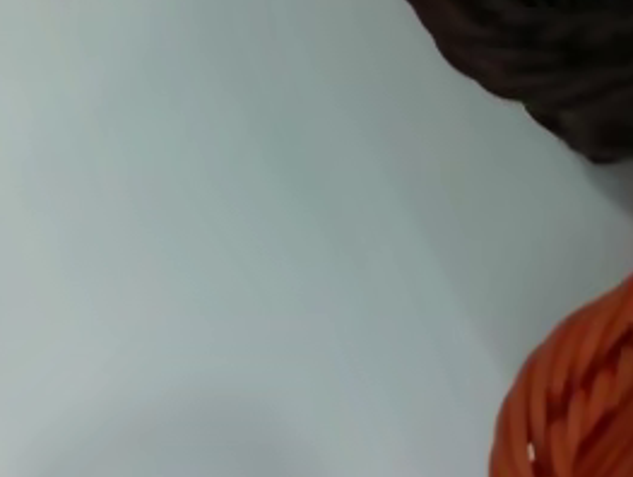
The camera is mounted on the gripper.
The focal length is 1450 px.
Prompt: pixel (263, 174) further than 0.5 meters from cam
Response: Nope

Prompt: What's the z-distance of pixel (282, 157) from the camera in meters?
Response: Around 0.36 meters

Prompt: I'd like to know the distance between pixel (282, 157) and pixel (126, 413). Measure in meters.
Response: Around 0.07 meters

